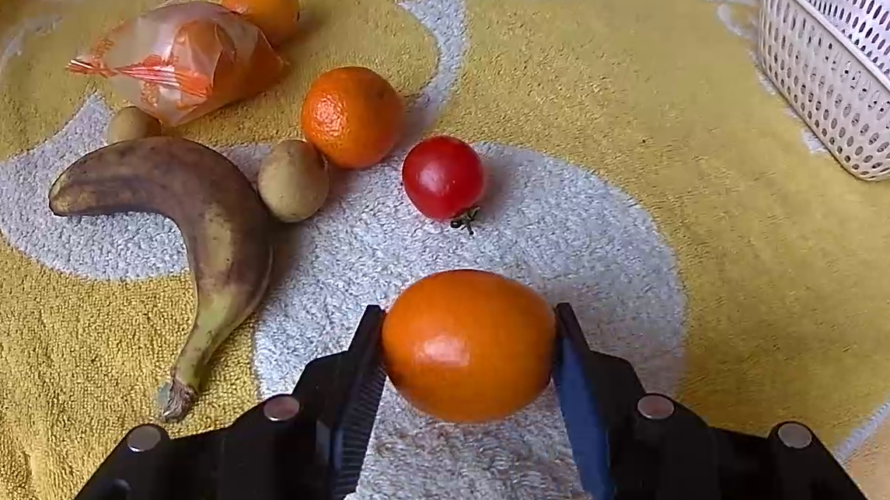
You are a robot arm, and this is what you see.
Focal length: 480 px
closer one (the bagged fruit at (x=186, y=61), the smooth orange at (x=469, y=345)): the smooth orange
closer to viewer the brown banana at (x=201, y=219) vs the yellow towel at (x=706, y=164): the brown banana
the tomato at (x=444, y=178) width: 1.2 inches
